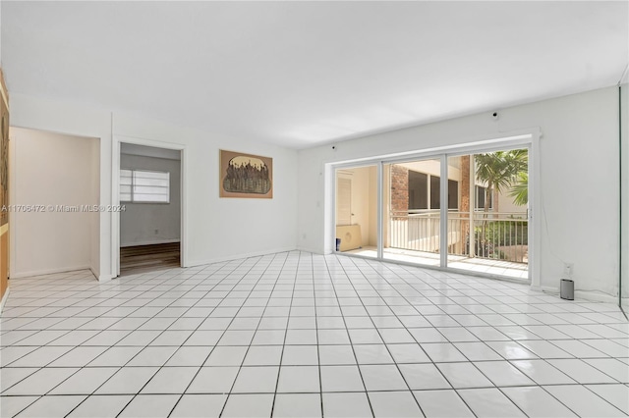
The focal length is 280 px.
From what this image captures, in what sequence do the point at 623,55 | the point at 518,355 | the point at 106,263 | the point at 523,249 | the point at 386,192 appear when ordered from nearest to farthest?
the point at 518,355, the point at 623,55, the point at 106,263, the point at 523,249, the point at 386,192

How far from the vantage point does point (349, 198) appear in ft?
23.9

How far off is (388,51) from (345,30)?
0.52 metres

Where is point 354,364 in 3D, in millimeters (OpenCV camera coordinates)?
(283, 1108, 1970)

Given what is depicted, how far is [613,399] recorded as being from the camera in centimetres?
163

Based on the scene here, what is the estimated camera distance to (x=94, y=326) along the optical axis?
258 centimetres

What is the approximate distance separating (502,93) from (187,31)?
364 cm

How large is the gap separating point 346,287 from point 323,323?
1297 mm

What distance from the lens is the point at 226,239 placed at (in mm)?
5723

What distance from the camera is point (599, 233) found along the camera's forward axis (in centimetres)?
335

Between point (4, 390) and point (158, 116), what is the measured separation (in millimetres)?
3892

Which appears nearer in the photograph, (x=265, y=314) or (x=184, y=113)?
(x=265, y=314)

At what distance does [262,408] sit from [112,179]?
166 inches

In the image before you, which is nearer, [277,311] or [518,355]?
[518,355]

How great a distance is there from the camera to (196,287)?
387 centimetres

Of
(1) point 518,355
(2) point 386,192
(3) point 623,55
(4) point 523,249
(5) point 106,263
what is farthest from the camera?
(2) point 386,192

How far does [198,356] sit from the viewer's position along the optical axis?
81.2 inches

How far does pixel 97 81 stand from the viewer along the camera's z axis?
322cm

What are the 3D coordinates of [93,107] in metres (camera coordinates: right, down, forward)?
(-3.23, -1.49, 4.05)

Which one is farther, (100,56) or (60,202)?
(60,202)

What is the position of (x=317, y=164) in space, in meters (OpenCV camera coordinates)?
(0.08, -1.08, 6.68)

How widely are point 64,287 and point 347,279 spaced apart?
13.2 feet

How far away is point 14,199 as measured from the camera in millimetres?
4281
